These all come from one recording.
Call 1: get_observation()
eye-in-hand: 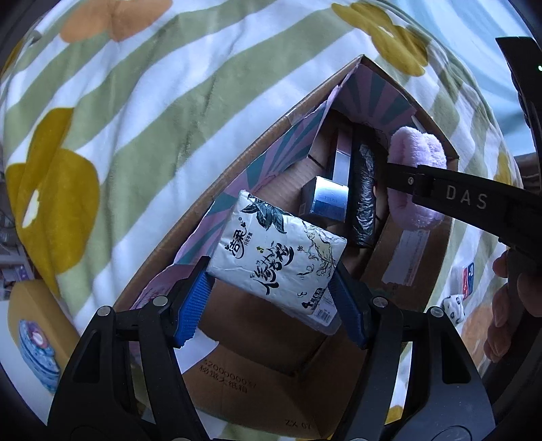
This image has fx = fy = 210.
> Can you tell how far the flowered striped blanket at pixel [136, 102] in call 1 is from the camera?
193 mm
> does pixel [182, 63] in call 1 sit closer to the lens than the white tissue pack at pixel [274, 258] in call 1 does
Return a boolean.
false
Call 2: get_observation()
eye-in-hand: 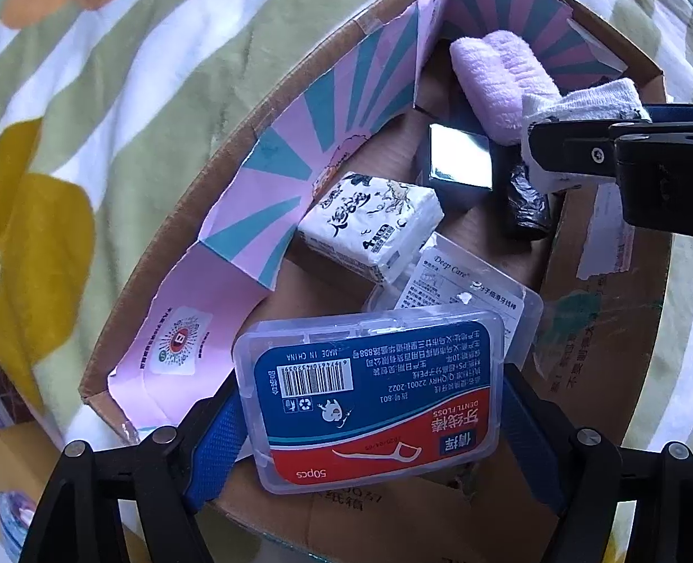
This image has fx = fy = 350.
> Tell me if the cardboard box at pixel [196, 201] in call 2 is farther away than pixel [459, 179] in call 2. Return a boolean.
false
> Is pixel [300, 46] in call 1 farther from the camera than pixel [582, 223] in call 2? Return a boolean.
true
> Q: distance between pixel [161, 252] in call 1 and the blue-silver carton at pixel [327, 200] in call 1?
150 mm
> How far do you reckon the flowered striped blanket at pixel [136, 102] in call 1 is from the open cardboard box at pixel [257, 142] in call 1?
204 mm
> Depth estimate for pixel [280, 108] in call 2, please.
111 mm
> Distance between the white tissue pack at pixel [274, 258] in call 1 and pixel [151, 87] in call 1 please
257 mm
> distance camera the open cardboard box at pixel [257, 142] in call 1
111 mm
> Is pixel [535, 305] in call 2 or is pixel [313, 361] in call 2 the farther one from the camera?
pixel [535, 305] in call 2
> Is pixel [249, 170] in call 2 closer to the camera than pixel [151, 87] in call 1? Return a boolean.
true
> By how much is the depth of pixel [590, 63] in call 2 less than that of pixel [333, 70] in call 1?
83 mm
